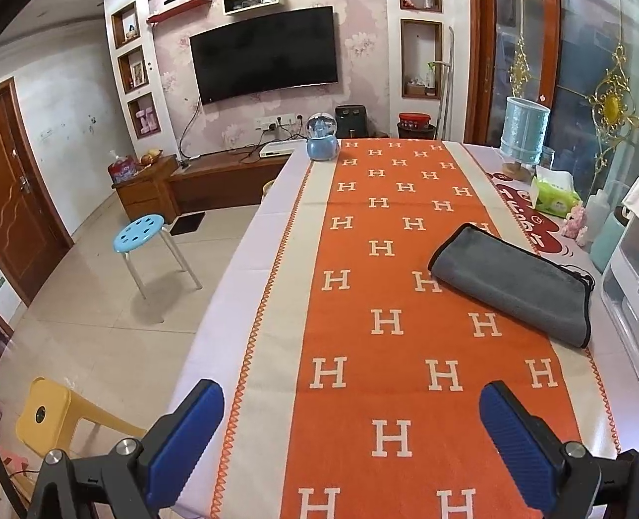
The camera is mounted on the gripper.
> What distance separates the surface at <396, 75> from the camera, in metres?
1.856 metres or so.
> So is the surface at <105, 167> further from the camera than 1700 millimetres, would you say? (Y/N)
Y
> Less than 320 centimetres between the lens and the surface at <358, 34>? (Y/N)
Y
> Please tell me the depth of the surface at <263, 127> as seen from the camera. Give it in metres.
Estimated at 2.317 metres.
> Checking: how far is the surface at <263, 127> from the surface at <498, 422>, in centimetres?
They're about 256.7 centimetres apart.
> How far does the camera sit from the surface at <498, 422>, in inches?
The camera is 3.1 inches from the surface at <498, 422>.
